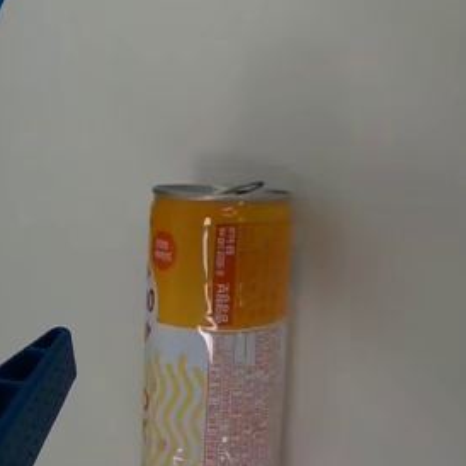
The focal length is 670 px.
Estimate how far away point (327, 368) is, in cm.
25.6
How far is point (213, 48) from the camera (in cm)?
28.7
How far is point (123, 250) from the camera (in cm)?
30.8
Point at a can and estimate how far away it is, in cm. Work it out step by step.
Position in the image: (216, 310)
Edges: (145, 375), (283, 382)
Apparent span = sqrt((283 - 145)^2 + (382 - 375)^2) = 138 px
Physical span ≈ 4.9 cm
Depth = focal length * physical span / apparent span = 670 * 4.9 / 138 = 23.8 cm
